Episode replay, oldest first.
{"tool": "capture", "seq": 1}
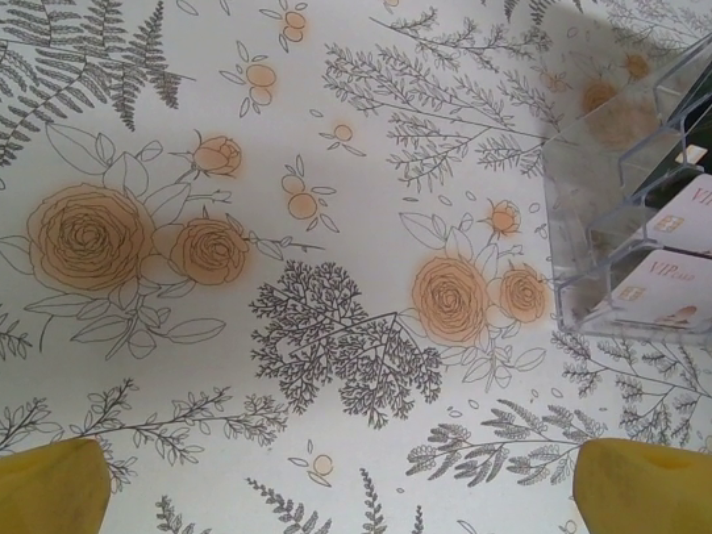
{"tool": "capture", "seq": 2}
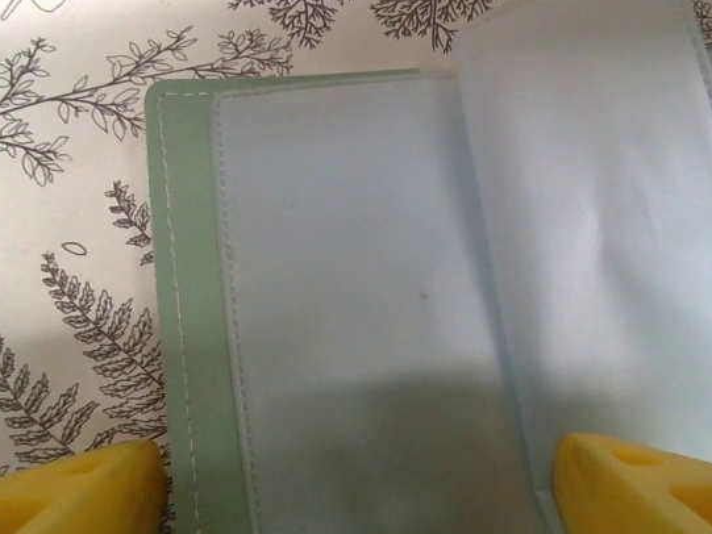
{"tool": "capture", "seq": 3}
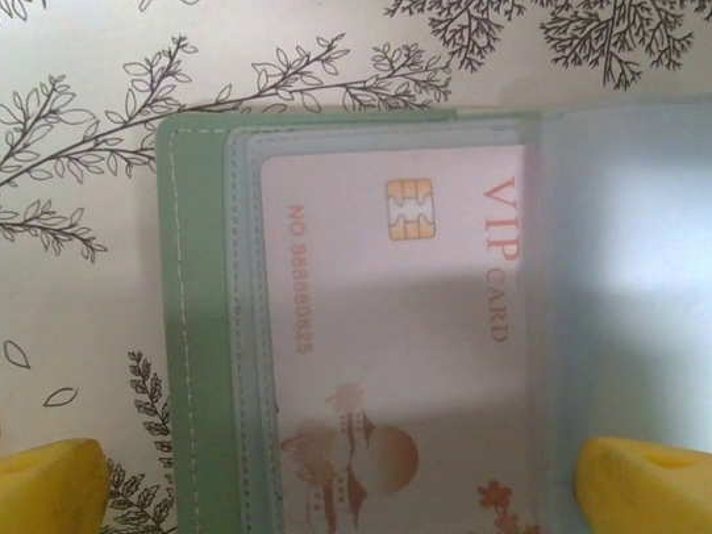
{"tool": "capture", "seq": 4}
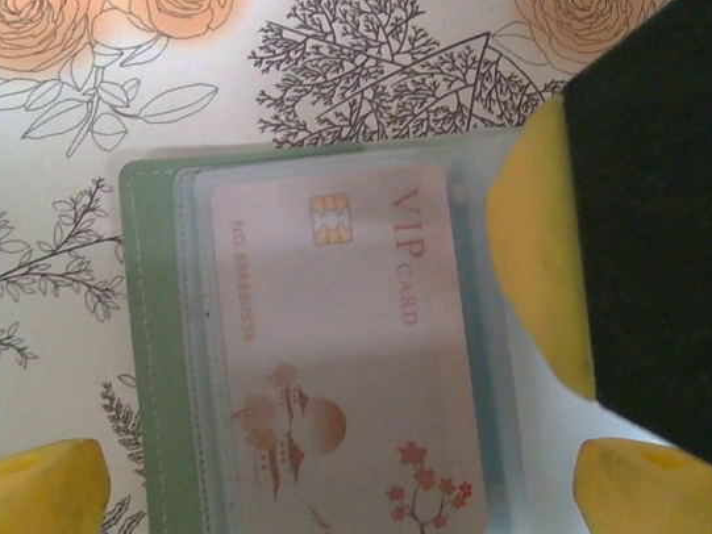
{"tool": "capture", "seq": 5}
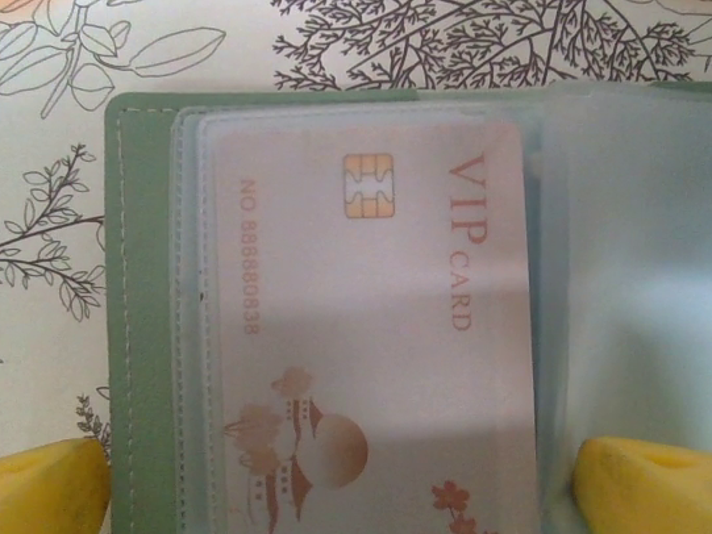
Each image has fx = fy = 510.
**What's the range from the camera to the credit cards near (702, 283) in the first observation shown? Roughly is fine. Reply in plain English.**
The picture puts the credit cards near (702, 283) in the first observation shown at a depth of 10 inches.

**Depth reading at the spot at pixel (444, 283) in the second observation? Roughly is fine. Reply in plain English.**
The distance from the camera to the spot at pixel (444, 283) in the second observation is 4 inches.

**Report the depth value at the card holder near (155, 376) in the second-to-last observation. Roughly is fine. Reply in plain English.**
Measured from the camera, the card holder near (155, 376) in the second-to-last observation is 5 inches away.

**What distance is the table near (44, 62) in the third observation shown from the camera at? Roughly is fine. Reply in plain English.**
From where the picture was taken, the table near (44, 62) in the third observation shown is about 4 inches away.

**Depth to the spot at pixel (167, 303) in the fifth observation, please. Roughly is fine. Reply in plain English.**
The picture puts the spot at pixel (167, 303) in the fifth observation at a depth of 4 inches.

